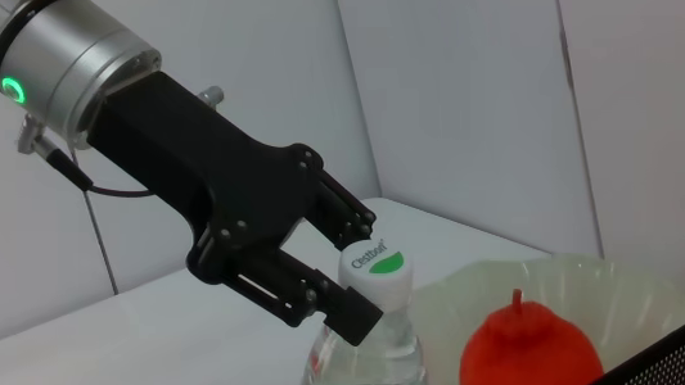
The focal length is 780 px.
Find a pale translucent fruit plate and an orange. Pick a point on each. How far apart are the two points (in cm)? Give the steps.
Pale translucent fruit plate: pixel (603, 294), depth ≈ 54.6 cm
Orange: pixel (528, 359), depth ≈ 46.0 cm
Offset in the image plane ≈ 7.3 cm
Depth offset = 54.6 − 46.0 = 8.6 cm
Straight-line distance = √(offset in the image plane² + depth offset²) = √(7.3² + 8.6²) = 11.3 cm
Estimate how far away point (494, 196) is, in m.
0.770
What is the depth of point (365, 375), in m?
0.359
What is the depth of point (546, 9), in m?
0.621
